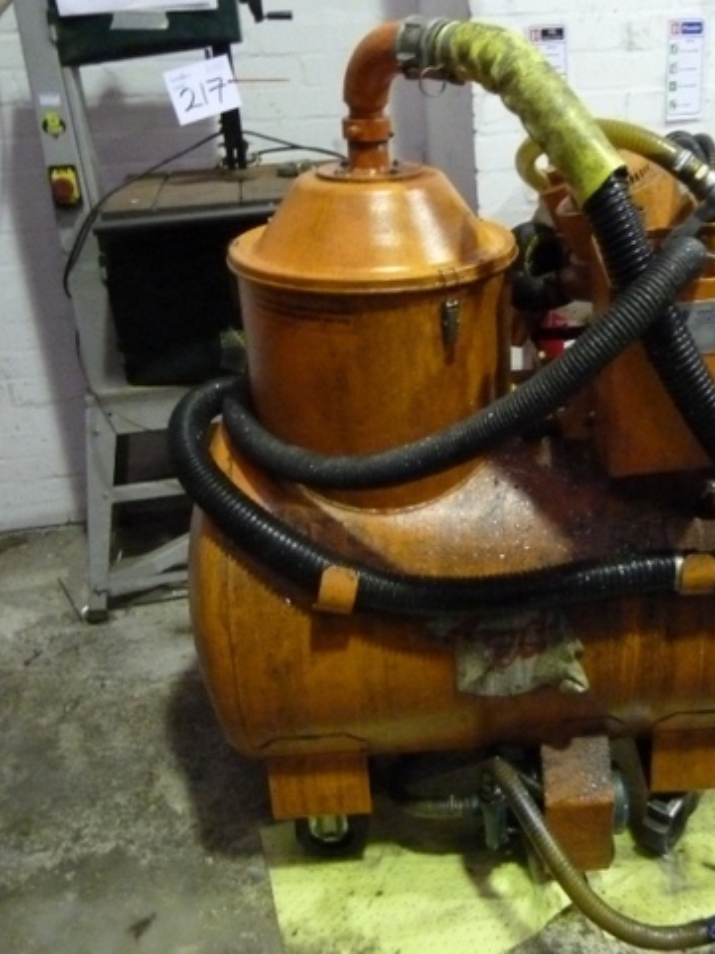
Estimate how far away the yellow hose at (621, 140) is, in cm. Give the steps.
Endpoints: (515, 165), (703, 149)
True size: about 27.5 cm
Size in the image = sqrt((703 - 515)^2 + (165 - 149)^2) = 189 px
Focal length: about 920 px
Distance = focal length * true size / size in the image = 920 * 27.5 / 189 = 133.9 cm
